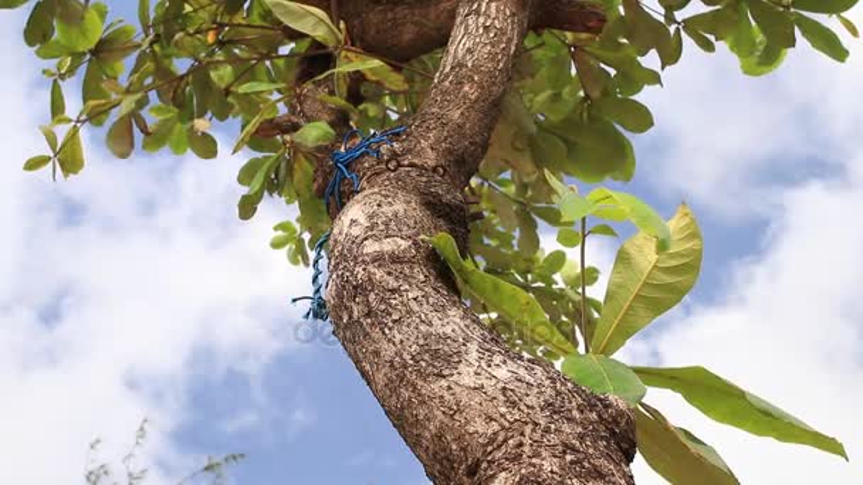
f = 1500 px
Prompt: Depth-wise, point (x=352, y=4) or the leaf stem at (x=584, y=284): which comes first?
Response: leaf stem at (x=584, y=284)

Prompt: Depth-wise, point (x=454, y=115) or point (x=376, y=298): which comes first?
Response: point (x=376, y=298)

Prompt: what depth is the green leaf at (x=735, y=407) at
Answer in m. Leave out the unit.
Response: 1.30

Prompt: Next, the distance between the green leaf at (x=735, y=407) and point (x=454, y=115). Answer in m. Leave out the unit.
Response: 0.48

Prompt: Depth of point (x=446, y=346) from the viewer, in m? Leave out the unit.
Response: 1.20

